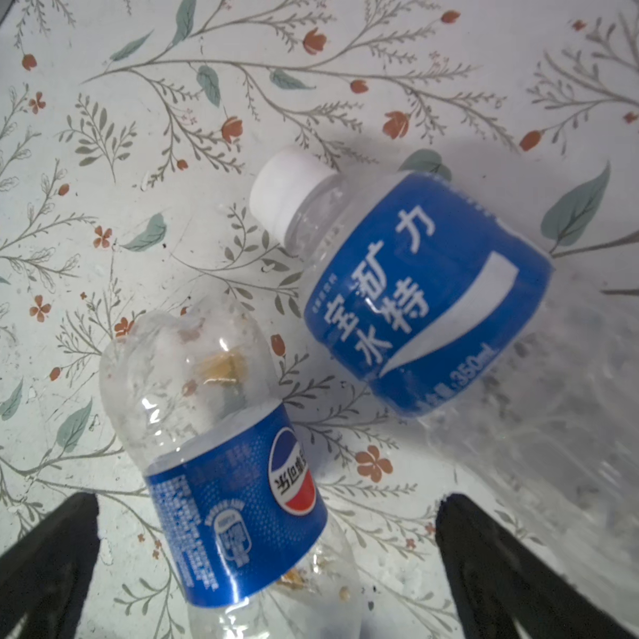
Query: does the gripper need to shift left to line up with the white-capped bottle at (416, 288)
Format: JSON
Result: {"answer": false}
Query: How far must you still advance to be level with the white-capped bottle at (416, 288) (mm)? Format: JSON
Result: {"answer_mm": 23}
